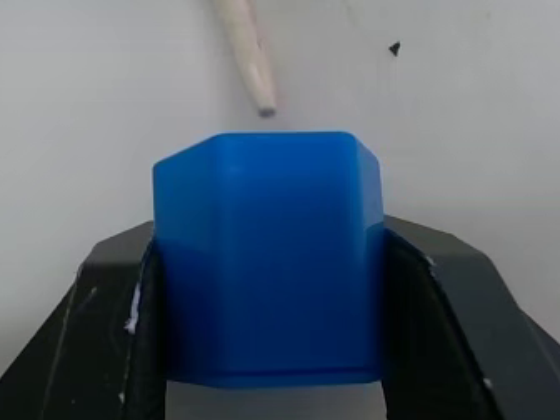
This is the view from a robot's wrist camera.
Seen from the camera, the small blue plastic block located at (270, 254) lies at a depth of 8 cm.
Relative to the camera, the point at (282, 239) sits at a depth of 8 cm.
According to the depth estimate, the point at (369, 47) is 12 cm from the camera.
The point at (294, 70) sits 11 cm from the camera.
